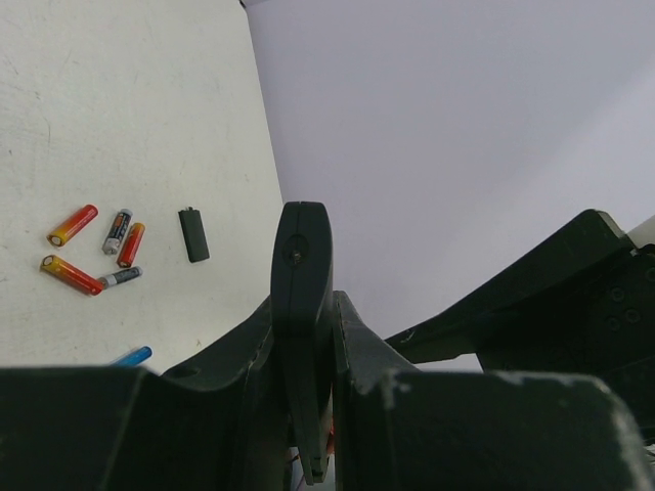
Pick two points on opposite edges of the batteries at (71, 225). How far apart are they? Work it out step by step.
Physical size ≈ 4.2 cm
Endpoints: (50, 244), (95, 206)
Size in pixels = √((95 - 50)² + (244 - 206)²) = 59 px
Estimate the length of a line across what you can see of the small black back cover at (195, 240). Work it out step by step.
Physical size ≈ 5.9 cm
Endpoints: (188, 208), (200, 261)
Size in pixels = √((200 - 188)² + (261 - 208)²) = 54 px
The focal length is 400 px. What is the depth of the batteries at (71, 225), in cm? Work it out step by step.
Depth = focal length · physical size / size in pixels = 400 · 4.2 / 59 = 28.5 cm
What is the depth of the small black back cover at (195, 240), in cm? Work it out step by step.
Depth = focal length · physical size / size in pixels = 400 · 5.9 / 54 = 43.7 cm
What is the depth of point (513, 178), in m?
0.77
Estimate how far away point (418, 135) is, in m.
0.80
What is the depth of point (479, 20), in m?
0.78
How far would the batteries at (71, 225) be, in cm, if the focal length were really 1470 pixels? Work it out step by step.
Depth = focal length · physical size / size in pixels = 1470 · 4.2 / 59 = 104.6 cm
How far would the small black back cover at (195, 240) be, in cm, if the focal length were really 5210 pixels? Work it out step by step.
Depth = focal length · physical size / size in pixels = 5210 · 5.9 / 54 = 569.2 cm
